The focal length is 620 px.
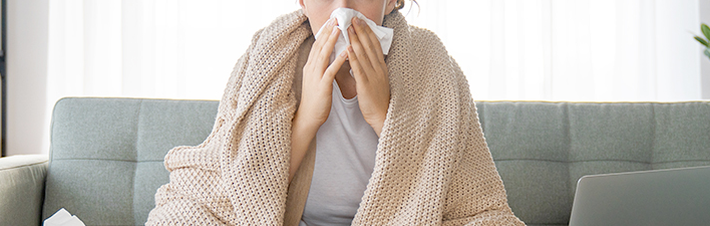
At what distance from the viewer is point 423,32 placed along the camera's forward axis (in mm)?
1345

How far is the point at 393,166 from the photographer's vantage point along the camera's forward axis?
1.13 m

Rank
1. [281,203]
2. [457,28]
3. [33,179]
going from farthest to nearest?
1. [457,28]
2. [33,179]
3. [281,203]

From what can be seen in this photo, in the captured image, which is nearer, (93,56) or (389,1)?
(389,1)

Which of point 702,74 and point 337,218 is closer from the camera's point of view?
point 337,218

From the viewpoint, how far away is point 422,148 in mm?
1160

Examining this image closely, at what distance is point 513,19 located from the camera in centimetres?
232

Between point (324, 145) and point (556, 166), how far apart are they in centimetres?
63

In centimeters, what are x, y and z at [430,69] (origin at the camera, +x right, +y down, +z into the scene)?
(16, -9, 126)

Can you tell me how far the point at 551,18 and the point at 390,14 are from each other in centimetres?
119

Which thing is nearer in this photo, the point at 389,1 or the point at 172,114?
the point at 389,1

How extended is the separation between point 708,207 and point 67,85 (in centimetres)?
211

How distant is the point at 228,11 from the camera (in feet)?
7.70

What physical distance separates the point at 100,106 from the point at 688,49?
2080 mm

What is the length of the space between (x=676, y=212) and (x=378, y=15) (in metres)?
0.64

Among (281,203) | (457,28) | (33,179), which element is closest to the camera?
(281,203)

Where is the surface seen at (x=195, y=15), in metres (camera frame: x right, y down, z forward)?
(-0.58, -0.36, 2.34)

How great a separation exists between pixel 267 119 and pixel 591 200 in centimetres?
58

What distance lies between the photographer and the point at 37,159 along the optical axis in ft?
5.13

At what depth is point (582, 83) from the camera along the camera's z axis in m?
2.33

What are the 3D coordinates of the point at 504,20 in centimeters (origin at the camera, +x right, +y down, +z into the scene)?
(57, -35, 231)

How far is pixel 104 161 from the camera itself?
1.51 m

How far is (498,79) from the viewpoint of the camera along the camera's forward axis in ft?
7.62
